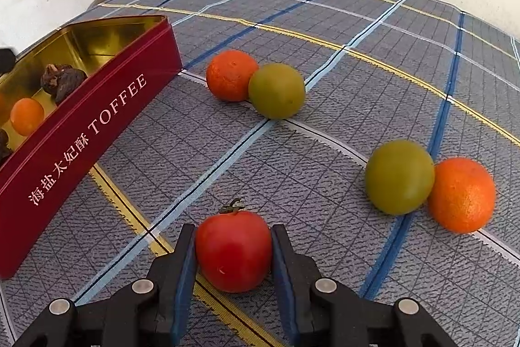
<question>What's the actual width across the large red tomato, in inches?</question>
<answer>Approximately 1.2 inches</answer>
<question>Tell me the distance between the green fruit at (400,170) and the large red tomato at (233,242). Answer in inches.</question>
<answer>Approximately 3.1 inches</answer>
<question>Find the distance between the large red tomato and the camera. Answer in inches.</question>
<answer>Approximately 3.9 inches</answer>
